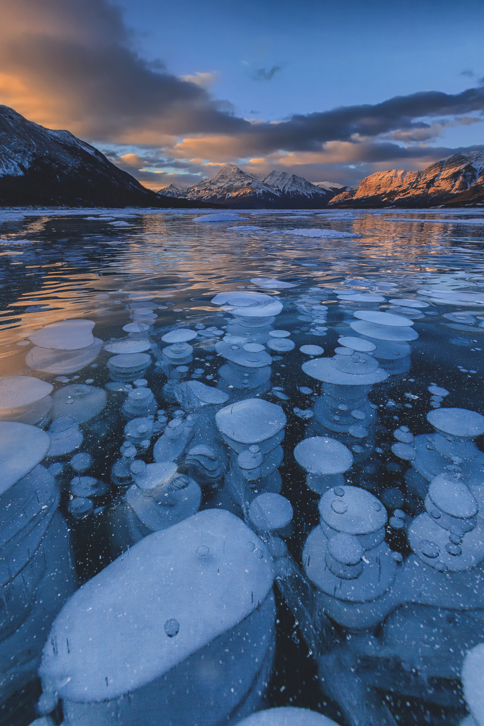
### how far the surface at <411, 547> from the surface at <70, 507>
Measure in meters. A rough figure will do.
about 1.46m

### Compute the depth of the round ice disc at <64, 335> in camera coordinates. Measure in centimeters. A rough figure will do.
about 246cm

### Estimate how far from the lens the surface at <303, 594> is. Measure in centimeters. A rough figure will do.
about 146cm

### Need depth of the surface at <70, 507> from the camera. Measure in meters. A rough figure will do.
about 1.61m

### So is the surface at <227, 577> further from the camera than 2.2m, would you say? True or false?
false

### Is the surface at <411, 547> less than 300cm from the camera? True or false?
true

